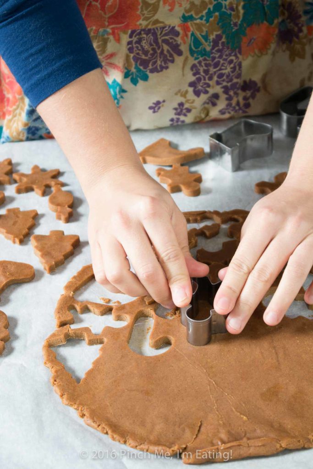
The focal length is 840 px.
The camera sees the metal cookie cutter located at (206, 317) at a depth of 0.701 m.
